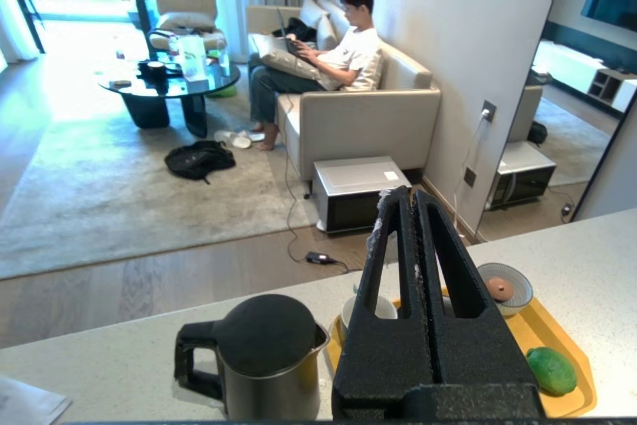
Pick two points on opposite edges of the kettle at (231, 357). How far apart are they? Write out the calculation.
Actual size ~ 16.9 cm
Endpoints: (174, 357), (316, 357)
Size in pixels = 316 - 174 = 142 px
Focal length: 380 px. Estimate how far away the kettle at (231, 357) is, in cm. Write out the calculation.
Depth = focal length * actual size / size in pixels = 380 * 16.9 / 142 = 45.2 cm
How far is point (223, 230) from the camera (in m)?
2.115
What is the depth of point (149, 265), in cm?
185.9
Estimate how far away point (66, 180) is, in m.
2.246
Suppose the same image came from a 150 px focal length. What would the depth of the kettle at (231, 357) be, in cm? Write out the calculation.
Depth = focal length * actual size / size in pixels = 150 * 16.9 / 142 = 17.9 cm
